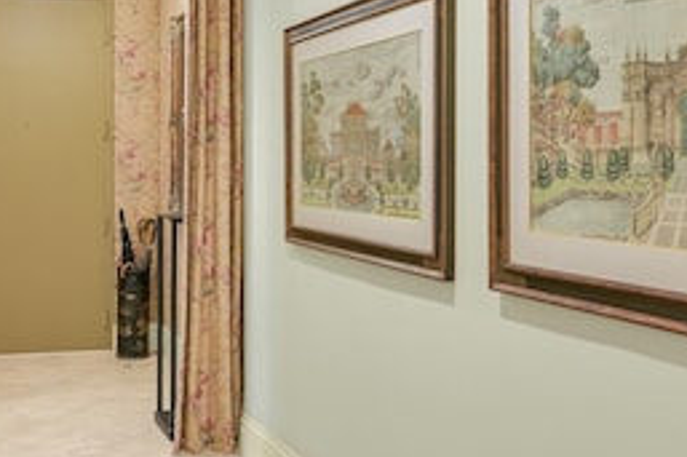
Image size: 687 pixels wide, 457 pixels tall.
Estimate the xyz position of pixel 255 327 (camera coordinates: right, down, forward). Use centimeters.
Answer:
(-36, 39, 392)

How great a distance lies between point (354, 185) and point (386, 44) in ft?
1.52

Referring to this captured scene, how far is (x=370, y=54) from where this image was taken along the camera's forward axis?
2.81 meters

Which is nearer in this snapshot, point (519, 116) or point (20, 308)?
point (519, 116)

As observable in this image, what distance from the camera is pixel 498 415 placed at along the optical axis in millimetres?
2269

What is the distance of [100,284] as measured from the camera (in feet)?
19.1

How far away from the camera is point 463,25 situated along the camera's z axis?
7.78 feet

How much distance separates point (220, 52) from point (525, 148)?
201 cm

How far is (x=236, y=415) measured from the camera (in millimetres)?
4045

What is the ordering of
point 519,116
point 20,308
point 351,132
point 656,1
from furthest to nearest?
1. point 20,308
2. point 351,132
3. point 519,116
4. point 656,1

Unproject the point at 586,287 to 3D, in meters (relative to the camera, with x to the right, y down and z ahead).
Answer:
(0.45, 0.11, 1.94)

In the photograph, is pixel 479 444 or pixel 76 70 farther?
pixel 76 70

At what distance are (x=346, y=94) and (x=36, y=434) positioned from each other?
2.22 meters

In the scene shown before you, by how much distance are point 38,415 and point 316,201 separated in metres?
2.04

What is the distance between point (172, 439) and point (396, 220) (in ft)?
6.33

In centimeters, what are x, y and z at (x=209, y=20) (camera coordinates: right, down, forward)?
(-53, -83, 383)

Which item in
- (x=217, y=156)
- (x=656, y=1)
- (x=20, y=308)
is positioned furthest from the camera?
(x=20, y=308)

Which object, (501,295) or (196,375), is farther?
(196,375)

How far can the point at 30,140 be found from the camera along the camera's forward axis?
5.62 m

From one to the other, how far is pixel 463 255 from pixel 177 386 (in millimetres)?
2001

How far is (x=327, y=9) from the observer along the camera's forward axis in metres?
3.15

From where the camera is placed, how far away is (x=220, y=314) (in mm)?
3937

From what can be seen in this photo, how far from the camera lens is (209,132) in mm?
3876
